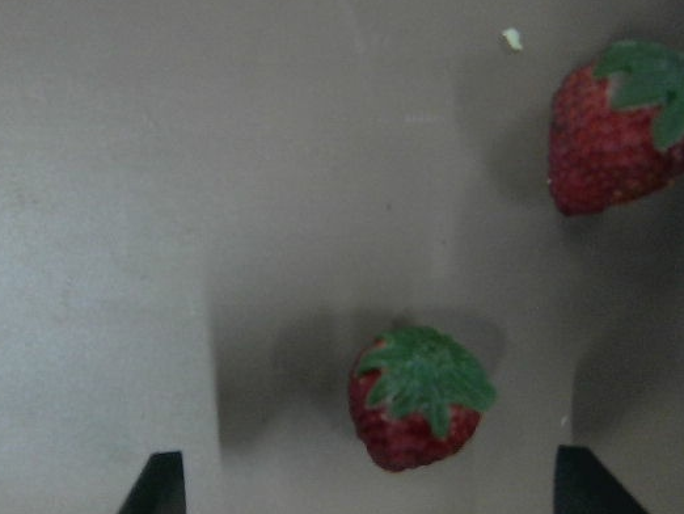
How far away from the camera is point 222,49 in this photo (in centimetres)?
14.1

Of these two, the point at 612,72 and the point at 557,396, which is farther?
the point at 557,396

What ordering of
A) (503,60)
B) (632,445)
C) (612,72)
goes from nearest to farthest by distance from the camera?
(612,72)
(503,60)
(632,445)

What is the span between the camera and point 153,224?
0.149 m

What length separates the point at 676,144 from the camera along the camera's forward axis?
0.123 meters

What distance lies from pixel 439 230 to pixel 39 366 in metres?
0.107

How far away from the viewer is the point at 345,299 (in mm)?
155

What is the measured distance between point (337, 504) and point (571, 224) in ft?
0.316

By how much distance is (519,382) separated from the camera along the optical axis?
6.42 inches

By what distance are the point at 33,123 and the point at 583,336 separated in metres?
0.147

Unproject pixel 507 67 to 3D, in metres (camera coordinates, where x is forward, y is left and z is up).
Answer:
(0.147, -0.040, 0.045)

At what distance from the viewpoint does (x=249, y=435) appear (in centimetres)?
16.1

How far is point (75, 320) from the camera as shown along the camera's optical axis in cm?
15.2

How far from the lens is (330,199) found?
15.0 cm

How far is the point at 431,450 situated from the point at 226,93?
94mm

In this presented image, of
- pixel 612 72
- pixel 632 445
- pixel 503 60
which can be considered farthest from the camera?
pixel 632 445

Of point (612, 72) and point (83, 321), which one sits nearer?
point (612, 72)

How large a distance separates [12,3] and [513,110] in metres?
0.120

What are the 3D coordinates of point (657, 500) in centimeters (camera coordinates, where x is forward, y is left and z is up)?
(17.3, -8.7, -6.7)

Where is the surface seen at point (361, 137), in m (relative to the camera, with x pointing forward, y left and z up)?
(0.148, -0.005, 0.029)

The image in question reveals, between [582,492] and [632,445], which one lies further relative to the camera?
[632,445]

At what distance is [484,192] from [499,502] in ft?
0.281

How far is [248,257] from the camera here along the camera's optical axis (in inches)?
5.97
